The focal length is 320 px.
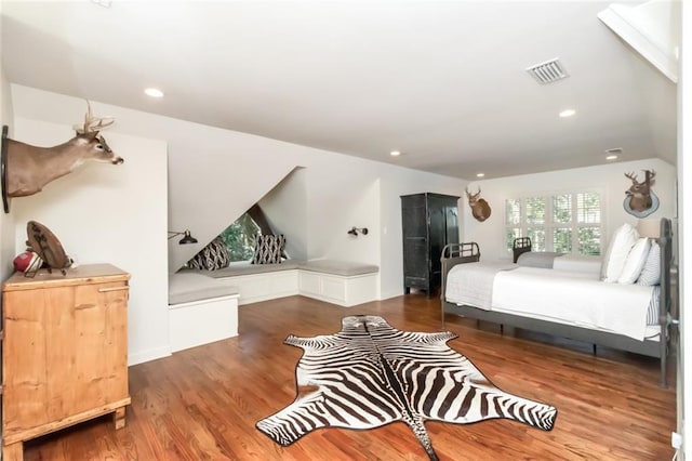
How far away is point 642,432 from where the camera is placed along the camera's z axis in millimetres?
1942

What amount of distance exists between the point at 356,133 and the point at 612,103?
2.52 m

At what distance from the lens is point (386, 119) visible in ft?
11.1

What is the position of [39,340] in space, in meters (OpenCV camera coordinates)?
(-1.72, 0.62, 1.81)

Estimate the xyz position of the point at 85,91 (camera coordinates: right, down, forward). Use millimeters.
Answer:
(-2140, -1143, 2641)

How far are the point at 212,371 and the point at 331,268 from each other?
287cm

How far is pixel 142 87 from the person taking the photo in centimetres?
257

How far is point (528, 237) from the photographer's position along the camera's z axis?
711 centimetres

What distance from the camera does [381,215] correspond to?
5.70 m

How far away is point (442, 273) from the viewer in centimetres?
405

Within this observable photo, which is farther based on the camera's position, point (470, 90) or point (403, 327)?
point (403, 327)

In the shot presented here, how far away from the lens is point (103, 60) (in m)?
2.16

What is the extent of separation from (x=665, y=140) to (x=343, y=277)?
4597mm

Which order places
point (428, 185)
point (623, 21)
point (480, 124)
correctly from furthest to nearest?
1. point (428, 185)
2. point (480, 124)
3. point (623, 21)

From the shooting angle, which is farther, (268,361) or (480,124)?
(480,124)

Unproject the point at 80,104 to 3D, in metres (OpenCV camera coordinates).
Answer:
(-2.32, -1.10, 2.80)

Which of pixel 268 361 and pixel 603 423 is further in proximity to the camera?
pixel 268 361

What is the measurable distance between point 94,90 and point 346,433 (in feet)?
10.5

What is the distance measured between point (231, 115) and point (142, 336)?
91.5 inches

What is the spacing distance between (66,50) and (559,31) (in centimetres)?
304

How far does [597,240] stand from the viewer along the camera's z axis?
20.5 ft

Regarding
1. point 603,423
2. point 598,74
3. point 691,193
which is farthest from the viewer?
point 598,74

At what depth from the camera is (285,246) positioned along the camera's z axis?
6.77 m
